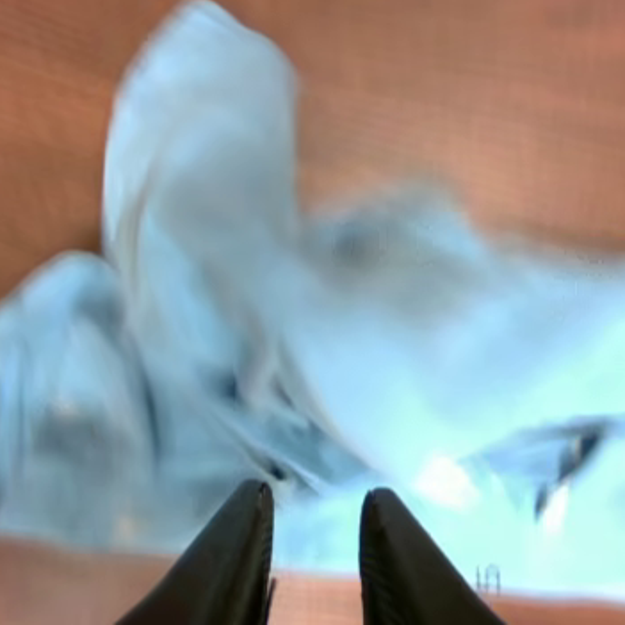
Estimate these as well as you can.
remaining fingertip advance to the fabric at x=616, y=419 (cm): 18.2
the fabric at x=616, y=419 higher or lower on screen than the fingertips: higher
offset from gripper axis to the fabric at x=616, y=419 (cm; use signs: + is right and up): +16.0, -11.9
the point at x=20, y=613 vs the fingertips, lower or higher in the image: lower
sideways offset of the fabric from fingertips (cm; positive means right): +16.0
